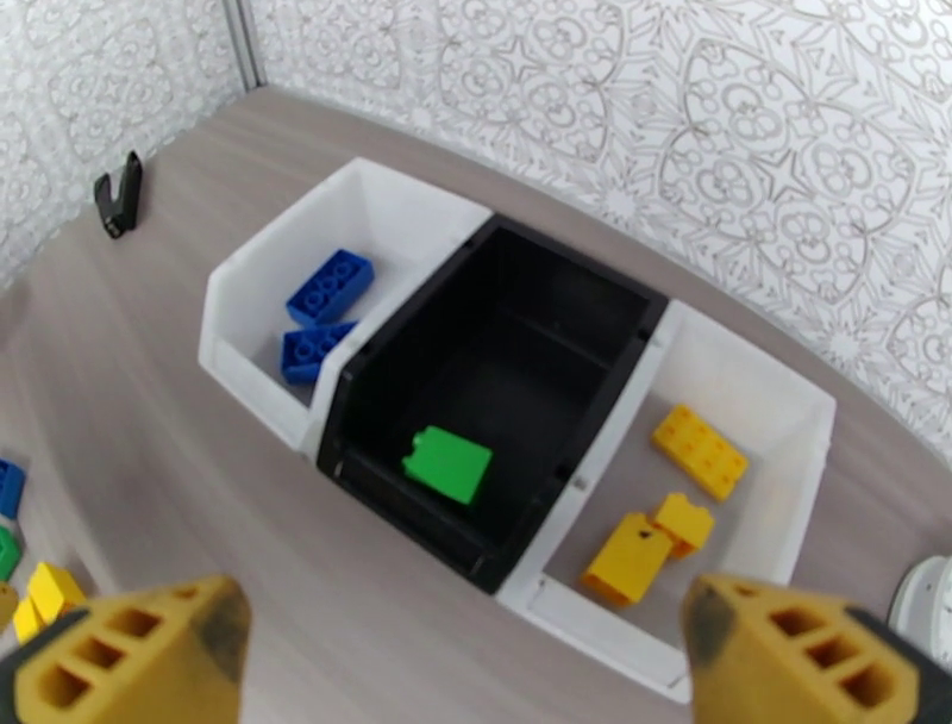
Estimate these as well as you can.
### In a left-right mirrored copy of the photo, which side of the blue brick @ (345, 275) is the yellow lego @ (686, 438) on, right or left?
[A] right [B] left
[B]

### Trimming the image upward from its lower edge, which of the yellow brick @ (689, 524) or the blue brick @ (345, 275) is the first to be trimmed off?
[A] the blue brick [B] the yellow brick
[B]

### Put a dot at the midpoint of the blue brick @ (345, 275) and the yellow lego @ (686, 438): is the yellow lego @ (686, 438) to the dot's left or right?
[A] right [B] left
[A]

